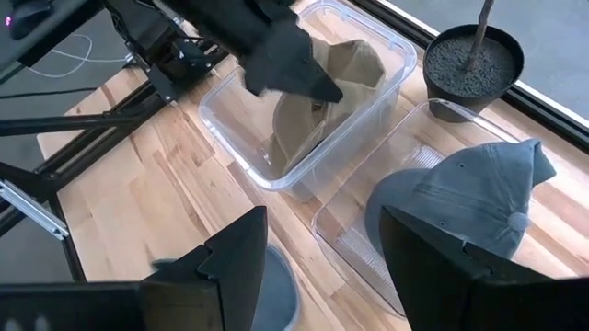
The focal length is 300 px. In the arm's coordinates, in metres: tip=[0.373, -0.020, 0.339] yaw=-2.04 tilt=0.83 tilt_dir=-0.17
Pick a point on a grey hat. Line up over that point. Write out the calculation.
Grey hat: pixel (467, 196)
Spot straight below the gripper: (385, 277)
Gap right in the image ~ 0.097 m
Gap up in the image ~ 0.069 m
Image right, in the arm's axes = (cos(yaw), sin(yaw)) = (cos(-2.04), sin(-2.04)) = (-0.452, -0.892)
Image up, in the arm's axes = (-sin(yaw), cos(yaw)) = (0.892, -0.452)
Move = gap right * image right + gap up * image up = 0.097 * (-0.452, -0.892) + 0.069 * (0.892, -0.452) = (0.018, -0.118) m
Target = tip + move = (0.373, -0.020) + (0.018, -0.118) = (0.391, -0.138) m
Length of the move = sqrt(0.018**2 + (-0.118)**2) = 0.119 m
Lined up before moving (within 0.02 m)? 0.119 >= 0.02, so no
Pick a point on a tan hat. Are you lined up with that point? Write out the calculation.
Tan hat: pixel (322, 118)
Spot straight below the gripper: (385, 277)
Gap right in the image ~ -0.046 m
Gap up in the image ~ 0.177 m
Image right, in the arm's axes = (cos(yaw), sin(yaw)) = (cos(-2.04), sin(-2.04)) = (-0.452, -0.892)
Image up, in the arm's axes = (-sin(yaw), cos(yaw)) = (0.892, -0.452)
Move = gap right * image right + gap up * image up = -0.046 * (-0.452, -0.892) + 0.177 * (0.892, -0.452) = (0.179, -0.039) m
Target = tip + move = (0.373, -0.020) + (0.179, -0.039) = (0.552, -0.059) m
Length of the move = sqrt(0.179**2 + (-0.039)**2) = 0.183 m
Lined up (within 0.02 m)? 0.183 >= 0.02, so no
